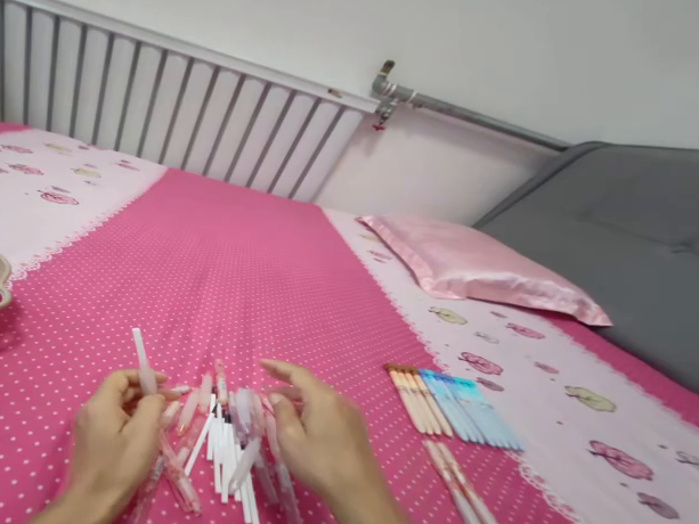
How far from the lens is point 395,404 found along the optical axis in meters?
0.477

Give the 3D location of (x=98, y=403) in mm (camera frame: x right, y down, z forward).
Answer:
(-154, 118, 179)

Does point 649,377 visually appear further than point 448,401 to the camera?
Yes

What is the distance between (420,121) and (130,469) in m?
1.846

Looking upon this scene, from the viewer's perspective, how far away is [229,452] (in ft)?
0.907

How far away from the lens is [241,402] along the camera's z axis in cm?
33.7

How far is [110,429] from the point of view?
0.545 ft

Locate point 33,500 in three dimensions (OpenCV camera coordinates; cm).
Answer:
(-19.5, 20.6, 14.8)

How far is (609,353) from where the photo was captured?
3.678ft

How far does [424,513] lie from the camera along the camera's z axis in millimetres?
326

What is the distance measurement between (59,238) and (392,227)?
1.200m

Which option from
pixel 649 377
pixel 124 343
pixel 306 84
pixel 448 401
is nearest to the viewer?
pixel 124 343

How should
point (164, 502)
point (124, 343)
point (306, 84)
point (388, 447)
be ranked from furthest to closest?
point (306, 84) > point (388, 447) > point (124, 343) > point (164, 502)

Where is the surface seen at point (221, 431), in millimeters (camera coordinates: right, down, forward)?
(-110, 209, 295)

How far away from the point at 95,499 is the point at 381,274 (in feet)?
3.201

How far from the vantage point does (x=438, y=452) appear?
42.0 cm

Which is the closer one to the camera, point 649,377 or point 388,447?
point 388,447

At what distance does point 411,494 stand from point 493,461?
16.2 centimetres

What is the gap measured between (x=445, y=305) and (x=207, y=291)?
0.644 m

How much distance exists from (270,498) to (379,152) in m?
1.769

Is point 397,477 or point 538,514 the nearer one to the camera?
point 397,477

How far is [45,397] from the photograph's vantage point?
0.734ft

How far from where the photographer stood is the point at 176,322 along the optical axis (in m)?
0.435
